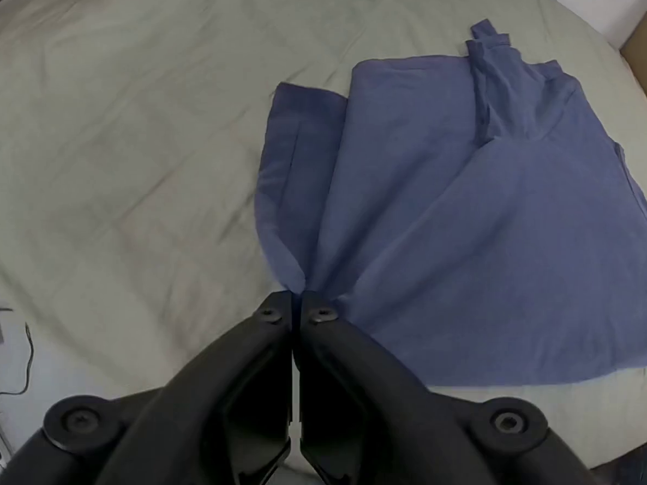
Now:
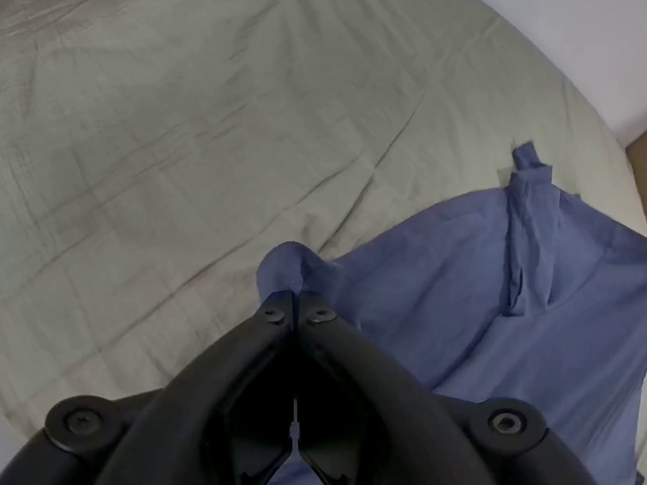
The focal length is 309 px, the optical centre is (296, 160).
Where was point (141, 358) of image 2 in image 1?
[150, 231]
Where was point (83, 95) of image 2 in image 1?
[87, 62]
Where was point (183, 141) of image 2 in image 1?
[172, 71]
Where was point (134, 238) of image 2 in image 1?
[140, 142]
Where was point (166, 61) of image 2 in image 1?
[150, 25]
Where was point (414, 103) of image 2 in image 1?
[370, 16]
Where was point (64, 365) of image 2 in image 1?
[85, 254]
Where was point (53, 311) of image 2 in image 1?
[76, 212]
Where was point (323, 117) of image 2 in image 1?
[286, 37]
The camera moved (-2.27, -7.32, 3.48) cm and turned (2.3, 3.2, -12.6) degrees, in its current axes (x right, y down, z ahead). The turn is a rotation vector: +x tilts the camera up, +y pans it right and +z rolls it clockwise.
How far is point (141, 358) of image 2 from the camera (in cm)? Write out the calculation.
Same point in image 1: (150, 231)
Lens distortion: too large to triangulate
Estimated depth ≈ 12.3 cm
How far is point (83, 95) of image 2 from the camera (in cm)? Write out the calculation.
Same point in image 1: (87, 62)
Lens distortion: too large to triangulate
Estimated depth ≈ 19.2 cm
